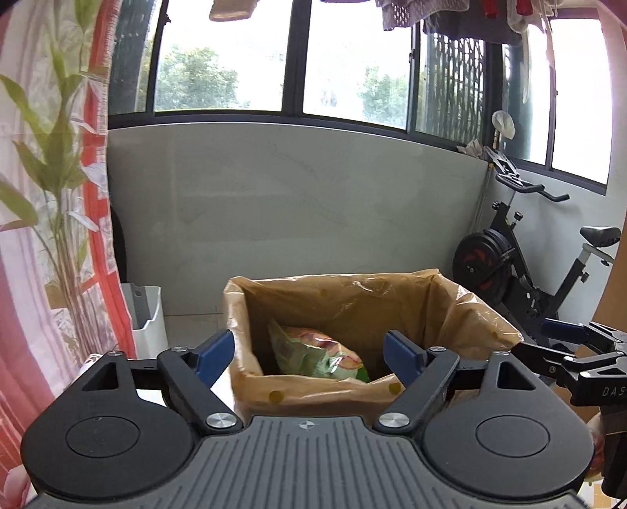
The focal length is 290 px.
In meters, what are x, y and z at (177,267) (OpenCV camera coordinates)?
(-0.651, 0.006, 1.378)

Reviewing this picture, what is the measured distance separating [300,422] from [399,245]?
69.13 inches

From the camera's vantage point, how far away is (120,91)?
3.558 feet

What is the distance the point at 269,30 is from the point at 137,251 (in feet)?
4.34

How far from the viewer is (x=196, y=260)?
1.40 meters

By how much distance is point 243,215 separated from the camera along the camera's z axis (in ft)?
4.52

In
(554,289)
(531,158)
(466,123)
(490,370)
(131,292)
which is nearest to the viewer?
(490,370)

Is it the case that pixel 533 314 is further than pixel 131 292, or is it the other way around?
pixel 533 314

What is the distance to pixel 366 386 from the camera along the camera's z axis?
0.20 metres

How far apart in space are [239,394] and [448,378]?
6.07 inches

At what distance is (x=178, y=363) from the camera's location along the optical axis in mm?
86

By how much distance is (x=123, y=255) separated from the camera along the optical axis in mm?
1137

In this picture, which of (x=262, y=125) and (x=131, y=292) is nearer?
(x=131, y=292)

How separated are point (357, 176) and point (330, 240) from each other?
0.37 meters

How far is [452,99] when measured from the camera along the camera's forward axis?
1.65 meters

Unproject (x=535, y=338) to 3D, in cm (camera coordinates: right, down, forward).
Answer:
(121.1, 38.4, 117.1)

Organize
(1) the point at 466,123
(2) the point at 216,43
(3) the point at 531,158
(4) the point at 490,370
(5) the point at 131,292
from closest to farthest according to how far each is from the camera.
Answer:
(4) the point at 490,370, (5) the point at 131,292, (2) the point at 216,43, (3) the point at 531,158, (1) the point at 466,123

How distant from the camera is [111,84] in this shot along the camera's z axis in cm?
105.4

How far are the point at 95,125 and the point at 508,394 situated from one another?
74.6cm

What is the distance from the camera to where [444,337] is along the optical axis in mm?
377

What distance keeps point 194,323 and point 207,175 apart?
2.539ft

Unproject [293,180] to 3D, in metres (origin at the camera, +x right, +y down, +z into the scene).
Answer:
(-0.066, -0.415, 1.380)

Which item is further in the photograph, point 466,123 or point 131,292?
point 466,123
